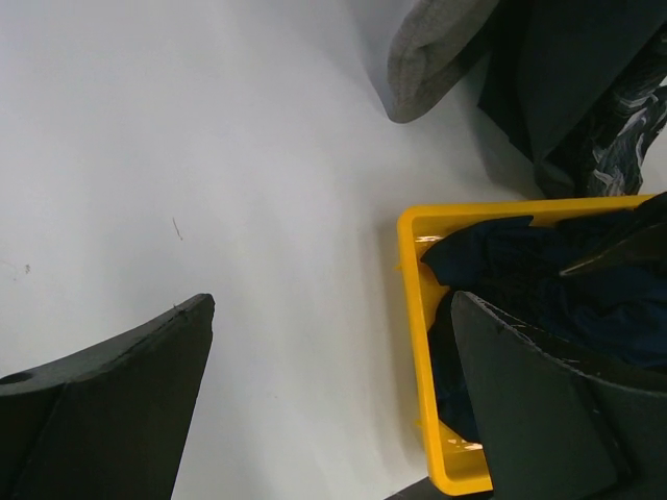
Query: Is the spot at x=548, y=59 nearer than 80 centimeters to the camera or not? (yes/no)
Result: Yes
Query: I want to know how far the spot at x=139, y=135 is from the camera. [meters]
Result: It's 0.422 meters away.
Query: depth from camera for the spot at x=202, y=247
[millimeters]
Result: I'd estimate 405 millimeters.
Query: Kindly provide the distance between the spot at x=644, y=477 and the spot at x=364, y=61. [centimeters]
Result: 49.5 centimeters or so.
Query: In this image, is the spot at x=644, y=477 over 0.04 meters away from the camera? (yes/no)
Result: Yes
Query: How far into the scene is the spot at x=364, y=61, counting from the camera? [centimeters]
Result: Roughly 48.1 centimeters from the viewpoint.
